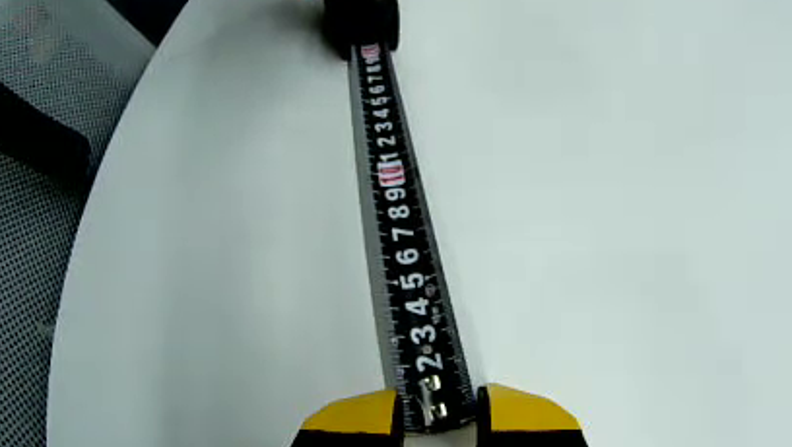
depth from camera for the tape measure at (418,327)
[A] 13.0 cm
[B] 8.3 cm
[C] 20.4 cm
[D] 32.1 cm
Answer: A
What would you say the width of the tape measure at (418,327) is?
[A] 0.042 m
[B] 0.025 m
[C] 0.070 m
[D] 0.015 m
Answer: B
